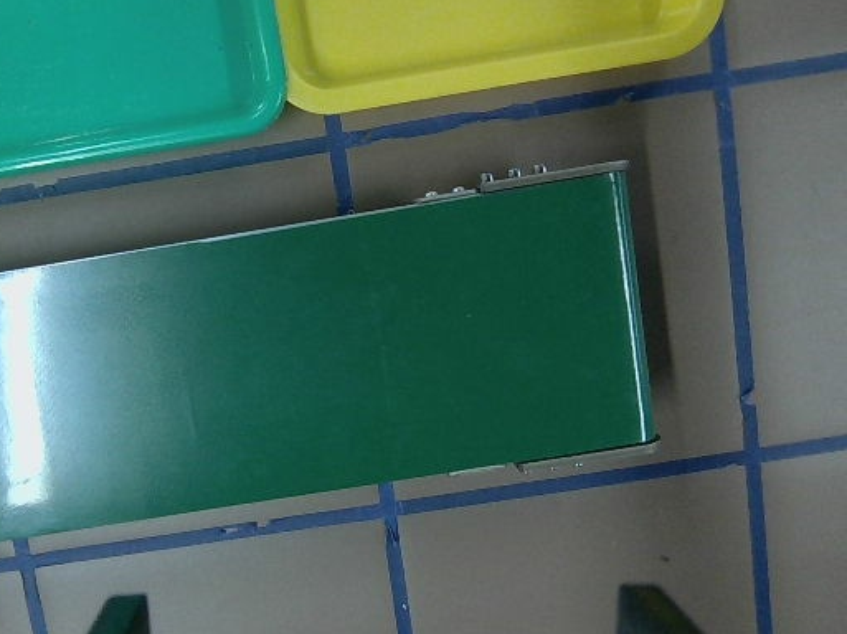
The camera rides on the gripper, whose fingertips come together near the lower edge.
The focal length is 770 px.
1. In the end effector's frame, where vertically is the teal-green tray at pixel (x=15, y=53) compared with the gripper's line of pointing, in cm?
19.1 centimetres up
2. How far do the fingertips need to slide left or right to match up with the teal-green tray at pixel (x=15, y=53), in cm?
19.9 centimetres to the left
